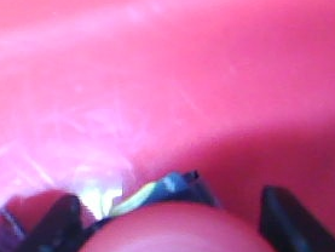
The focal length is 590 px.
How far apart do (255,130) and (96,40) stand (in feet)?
0.180

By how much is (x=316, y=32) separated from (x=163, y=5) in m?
0.046

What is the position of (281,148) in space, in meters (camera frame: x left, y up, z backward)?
(-0.033, -0.006, -0.175)

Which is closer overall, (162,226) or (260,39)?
(162,226)

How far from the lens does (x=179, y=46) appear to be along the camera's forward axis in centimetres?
17.8

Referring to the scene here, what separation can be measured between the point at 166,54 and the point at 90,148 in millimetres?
36

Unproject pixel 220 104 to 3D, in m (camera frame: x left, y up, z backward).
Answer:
(-0.016, 0.006, -0.177)

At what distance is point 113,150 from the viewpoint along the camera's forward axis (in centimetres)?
17.7

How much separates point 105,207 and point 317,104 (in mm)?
69

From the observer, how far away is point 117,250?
0.286 feet

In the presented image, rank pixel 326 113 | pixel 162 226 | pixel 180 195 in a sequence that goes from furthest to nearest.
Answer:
1. pixel 326 113
2. pixel 180 195
3. pixel 162 226

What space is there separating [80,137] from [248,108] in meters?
0.051

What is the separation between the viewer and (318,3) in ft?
0.578

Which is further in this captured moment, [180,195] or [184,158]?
[184,158]

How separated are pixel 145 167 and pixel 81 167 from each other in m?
0.019

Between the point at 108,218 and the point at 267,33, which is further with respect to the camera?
the point at 267,33

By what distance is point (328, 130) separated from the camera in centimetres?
17.5

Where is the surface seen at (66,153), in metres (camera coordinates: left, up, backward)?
(0.030, -0.008, -0.178)

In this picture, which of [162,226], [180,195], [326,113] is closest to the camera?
[162,226]

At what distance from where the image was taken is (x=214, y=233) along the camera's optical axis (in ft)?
0.287

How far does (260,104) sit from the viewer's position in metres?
0.176

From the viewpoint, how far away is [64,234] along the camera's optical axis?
0.319ft

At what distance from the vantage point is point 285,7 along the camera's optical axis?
0.177 meters
